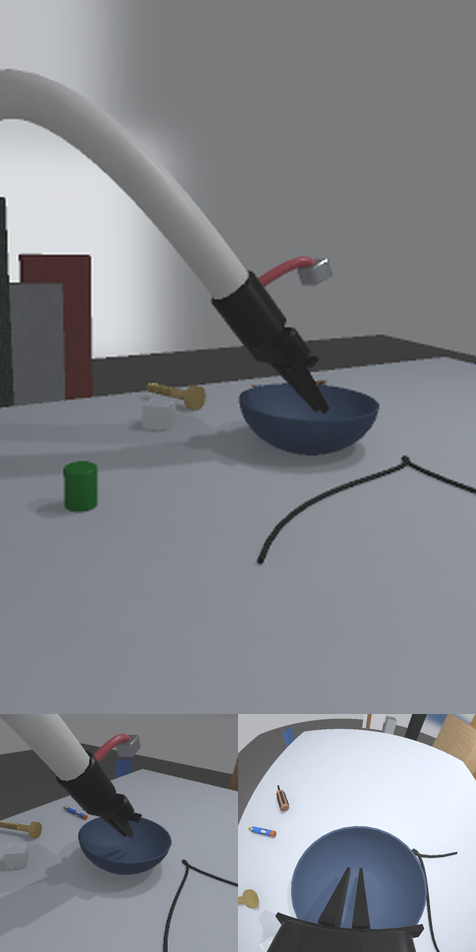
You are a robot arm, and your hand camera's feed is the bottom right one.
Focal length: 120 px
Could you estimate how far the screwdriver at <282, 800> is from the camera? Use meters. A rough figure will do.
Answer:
~0.23 metres.
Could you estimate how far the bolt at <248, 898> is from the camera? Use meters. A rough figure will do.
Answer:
~0.14 metres.
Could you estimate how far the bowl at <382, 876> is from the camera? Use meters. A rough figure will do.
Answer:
~0.20 metres.
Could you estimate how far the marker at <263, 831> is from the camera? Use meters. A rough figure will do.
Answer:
~0.21 metres.
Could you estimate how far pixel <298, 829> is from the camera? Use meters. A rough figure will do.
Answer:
~0.23 metres.
